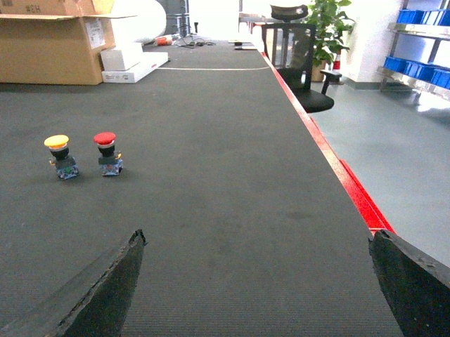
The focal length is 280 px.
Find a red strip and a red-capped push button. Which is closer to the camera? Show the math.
Red strip: pixel (370, 213), depth ~ 45.6 cm
Red-capped push button: pixel (105, 138), depth ~ 50.7 cm
Compare the depths: 45.6 < 50.7
Closer: red strip
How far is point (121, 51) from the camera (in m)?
1.133
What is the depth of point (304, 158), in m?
0.624
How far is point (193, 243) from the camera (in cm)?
39.3
